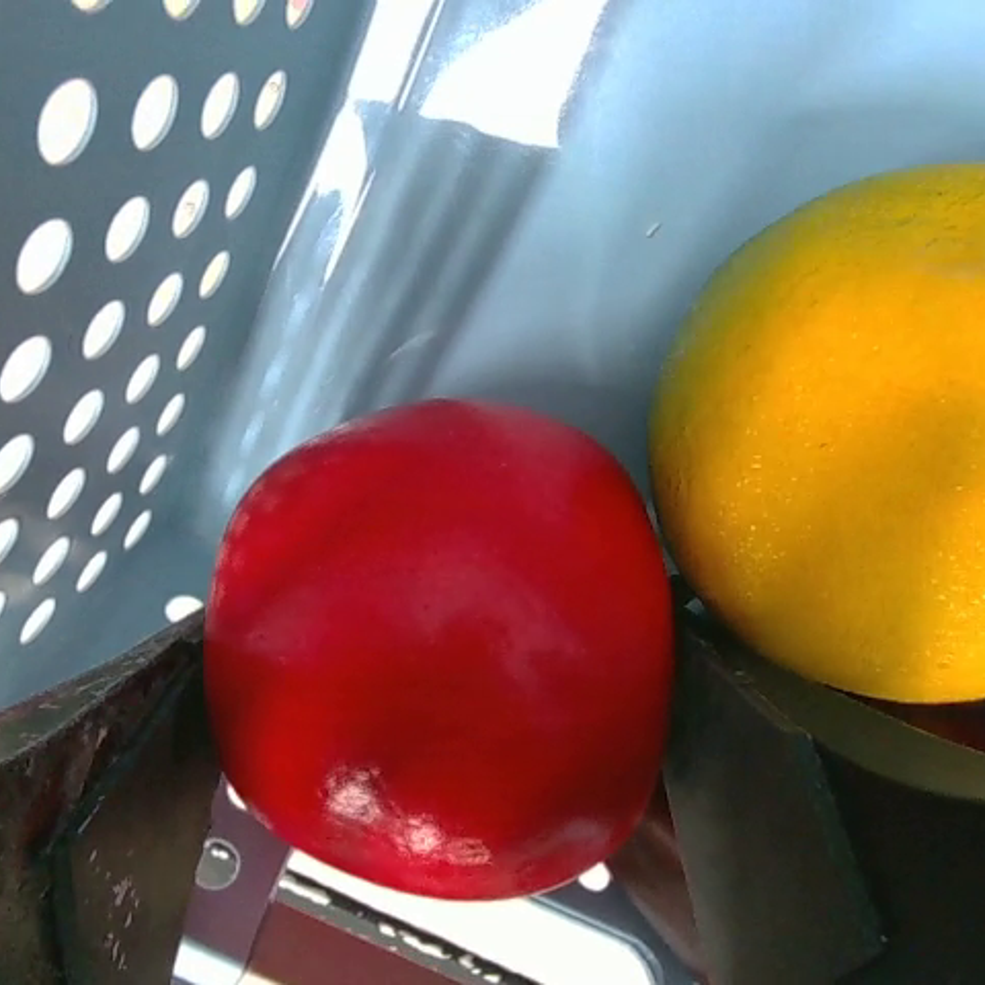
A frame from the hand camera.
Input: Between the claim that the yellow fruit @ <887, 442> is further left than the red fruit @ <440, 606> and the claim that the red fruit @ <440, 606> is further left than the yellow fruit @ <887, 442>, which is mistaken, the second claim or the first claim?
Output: The first claim.
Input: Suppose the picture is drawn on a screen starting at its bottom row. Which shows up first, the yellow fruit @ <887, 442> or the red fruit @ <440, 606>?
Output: The red fruit.
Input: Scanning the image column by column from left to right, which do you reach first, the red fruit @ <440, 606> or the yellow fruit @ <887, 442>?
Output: The red fruit.
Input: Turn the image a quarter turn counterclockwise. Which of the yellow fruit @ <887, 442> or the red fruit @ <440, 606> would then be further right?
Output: The red fruit.
